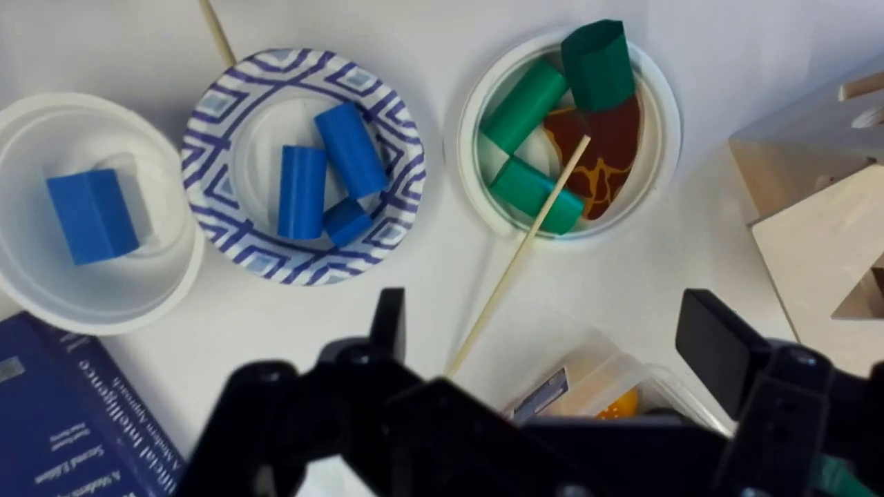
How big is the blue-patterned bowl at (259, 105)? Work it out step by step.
True span ≈ 14.9 cm
Edges: (200, 99), (404, 235)
Span in the image = sqrt((404 - 200)^2 + (235 - 99)^2) = 245 px
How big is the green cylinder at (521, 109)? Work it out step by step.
True span ≈ 6.1 cm
Edges: (493, 142), (557, 70)
Span in the image = sqrt((557 - 493)^2 + (142 - 70)^2) = 96 px
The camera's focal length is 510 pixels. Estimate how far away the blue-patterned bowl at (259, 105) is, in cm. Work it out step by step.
Depth = focal length * true span / span in the image = 510 * 14.9 / 245 = 31.0 cm
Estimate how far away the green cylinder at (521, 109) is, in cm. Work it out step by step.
Depth = focal length * true span / span in the image = 510 * 6.1 / 96 = 32.4 cm
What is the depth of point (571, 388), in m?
0.34
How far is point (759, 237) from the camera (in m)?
0.25
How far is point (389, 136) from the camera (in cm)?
34.0
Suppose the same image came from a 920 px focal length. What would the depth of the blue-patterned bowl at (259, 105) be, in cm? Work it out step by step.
Depth = focal length * true span / span in the image = 920 * 14.9 / 245 = 56.0 cm
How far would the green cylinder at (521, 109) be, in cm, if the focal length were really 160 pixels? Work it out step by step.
Depth = focal length * true span / span in the image = 160 * 6.1 / 96 = 10.2 cm
